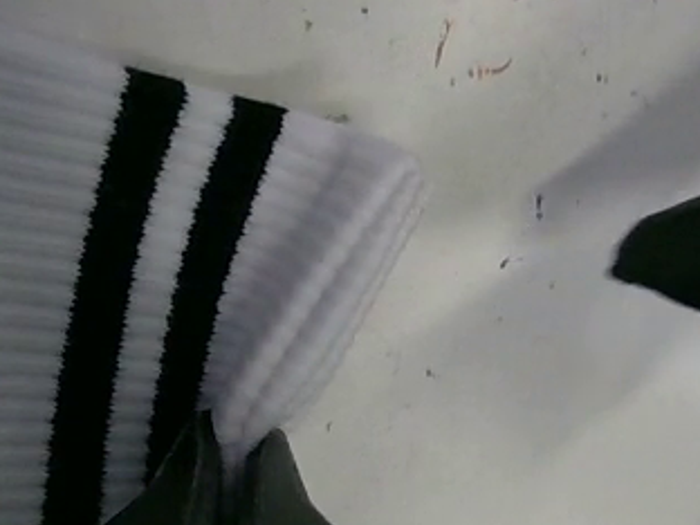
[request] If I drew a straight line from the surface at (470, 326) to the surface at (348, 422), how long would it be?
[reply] ~3.9 cm
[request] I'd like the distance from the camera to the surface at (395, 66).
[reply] Somewhere near 16.7 cm.
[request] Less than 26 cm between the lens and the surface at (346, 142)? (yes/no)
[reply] yes
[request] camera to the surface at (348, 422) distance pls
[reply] Looks like 18.0 cm.
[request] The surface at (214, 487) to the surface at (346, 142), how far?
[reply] Close to 6.1 cm.
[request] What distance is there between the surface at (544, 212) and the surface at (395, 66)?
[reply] That's roughly 6.1 cm.
